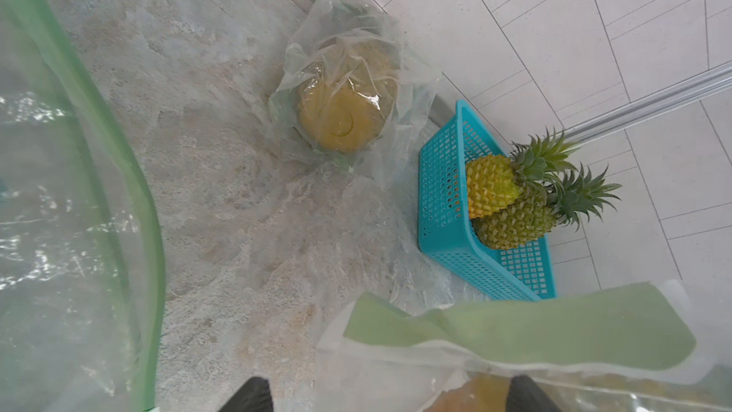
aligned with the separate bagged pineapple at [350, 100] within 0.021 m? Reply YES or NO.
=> NO
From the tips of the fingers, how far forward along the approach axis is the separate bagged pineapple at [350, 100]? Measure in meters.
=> 0.291 m
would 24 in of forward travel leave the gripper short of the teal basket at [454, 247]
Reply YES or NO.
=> NO
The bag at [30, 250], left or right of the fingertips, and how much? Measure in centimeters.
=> 21.7 cm to the left
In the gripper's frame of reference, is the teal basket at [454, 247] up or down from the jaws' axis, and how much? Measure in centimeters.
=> 20.4 cm down
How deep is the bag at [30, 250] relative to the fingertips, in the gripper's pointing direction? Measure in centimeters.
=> 11.3 cm
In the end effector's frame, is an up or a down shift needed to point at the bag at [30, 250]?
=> down
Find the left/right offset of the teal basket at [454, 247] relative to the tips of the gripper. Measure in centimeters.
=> 8.5 cm to the right
